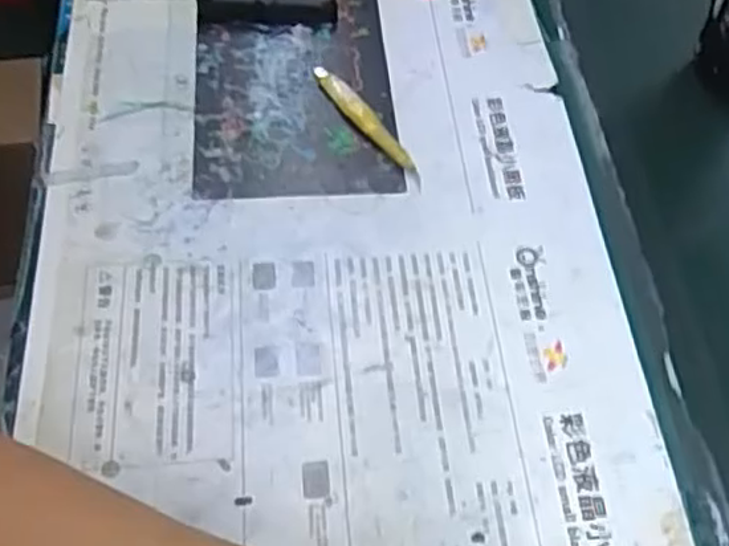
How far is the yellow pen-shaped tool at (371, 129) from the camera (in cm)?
61.4
